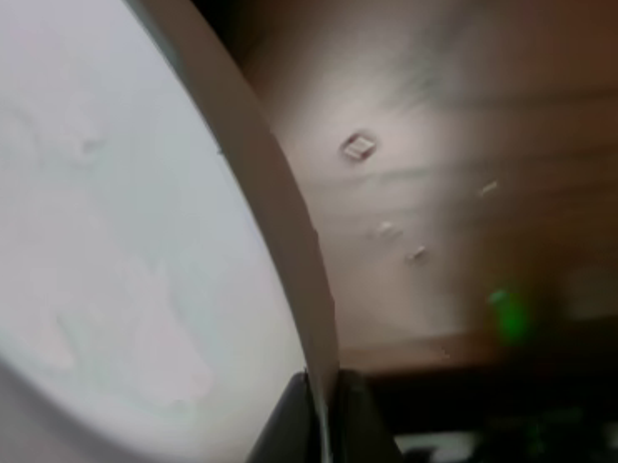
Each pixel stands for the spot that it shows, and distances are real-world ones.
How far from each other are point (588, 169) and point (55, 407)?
0.612 feet

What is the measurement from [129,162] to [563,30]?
131 millimetres

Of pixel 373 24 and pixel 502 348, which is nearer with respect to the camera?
pixel 373 24

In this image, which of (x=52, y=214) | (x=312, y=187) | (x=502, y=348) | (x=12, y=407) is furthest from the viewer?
(x=502, y=348)

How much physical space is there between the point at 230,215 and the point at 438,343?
190 millimetres

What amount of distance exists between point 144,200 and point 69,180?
0.068ft

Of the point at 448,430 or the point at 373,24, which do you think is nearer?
the point at 373,24

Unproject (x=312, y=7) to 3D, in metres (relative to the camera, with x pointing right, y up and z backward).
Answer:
(0.001, 0.067, -0.160)

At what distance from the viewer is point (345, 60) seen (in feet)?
0.557

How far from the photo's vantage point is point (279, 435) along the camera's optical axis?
71mm

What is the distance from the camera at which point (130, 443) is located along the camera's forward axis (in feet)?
0.461

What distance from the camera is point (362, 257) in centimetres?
22.8

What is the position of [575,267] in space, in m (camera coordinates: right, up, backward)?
(0.111, -0.015, -0.222)

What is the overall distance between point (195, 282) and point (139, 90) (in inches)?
1.51

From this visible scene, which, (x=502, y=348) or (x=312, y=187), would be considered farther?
(x=502, y=348)

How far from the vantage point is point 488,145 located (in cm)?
18.6

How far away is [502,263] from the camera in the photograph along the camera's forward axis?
224mm

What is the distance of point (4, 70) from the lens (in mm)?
112

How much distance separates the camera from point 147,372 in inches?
5.00

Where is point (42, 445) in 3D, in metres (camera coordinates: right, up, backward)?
(-0.074, -0.060, -0.152)

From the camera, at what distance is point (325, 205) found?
8.27 inches

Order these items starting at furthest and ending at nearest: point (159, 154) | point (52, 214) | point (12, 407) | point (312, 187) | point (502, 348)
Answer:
point (502, 348) → point (312, 187) → point (12, 407) → point (52, 214) → point (159, 154)
